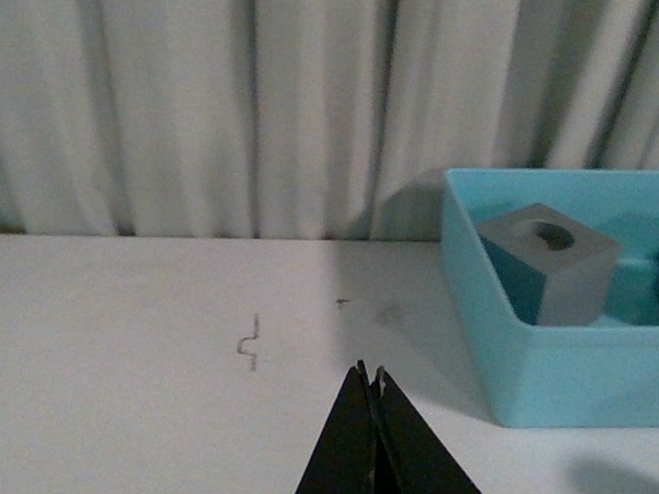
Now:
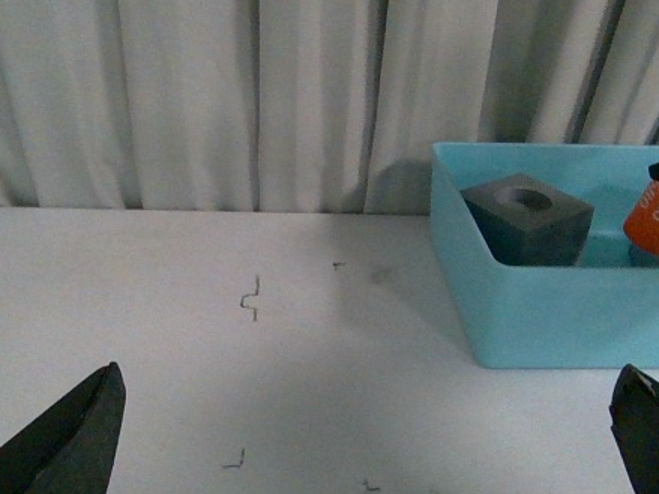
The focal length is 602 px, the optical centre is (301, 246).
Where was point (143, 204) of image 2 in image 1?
[135, 231]
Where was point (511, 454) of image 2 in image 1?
out of view
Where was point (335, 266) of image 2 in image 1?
[339, 304]
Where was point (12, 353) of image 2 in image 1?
out of view
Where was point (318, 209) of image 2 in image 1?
[322, 235]
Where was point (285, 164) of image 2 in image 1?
[286, 189]
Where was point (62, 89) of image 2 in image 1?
[43, 113]
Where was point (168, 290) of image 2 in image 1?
[160, 332]
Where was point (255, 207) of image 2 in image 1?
[254, 234]
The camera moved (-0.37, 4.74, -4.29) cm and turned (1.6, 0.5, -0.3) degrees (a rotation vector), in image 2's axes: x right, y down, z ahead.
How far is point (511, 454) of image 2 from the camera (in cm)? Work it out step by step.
Same point in image 1: out of view, so can't triangulate
Depth by eye ≈ 40.8 cm
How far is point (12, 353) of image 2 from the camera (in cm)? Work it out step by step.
Same point in image 1: out of view, so can't triangulate
Depth by eye ≈ 49.0 cm
